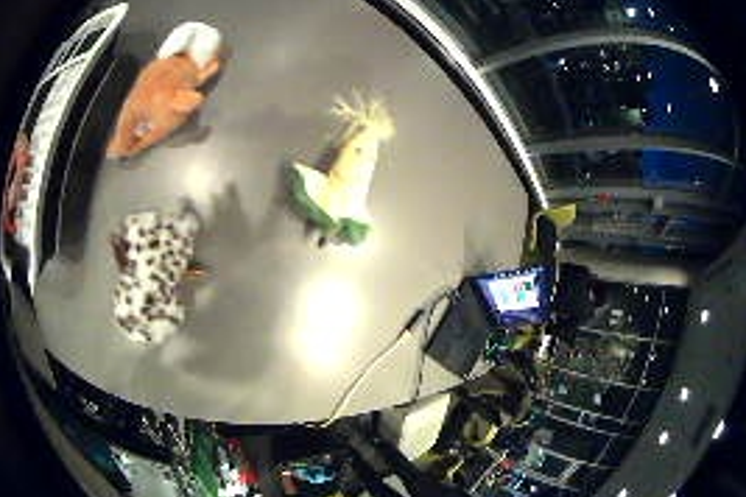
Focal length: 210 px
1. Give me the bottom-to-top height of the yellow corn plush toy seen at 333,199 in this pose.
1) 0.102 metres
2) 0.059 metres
2)
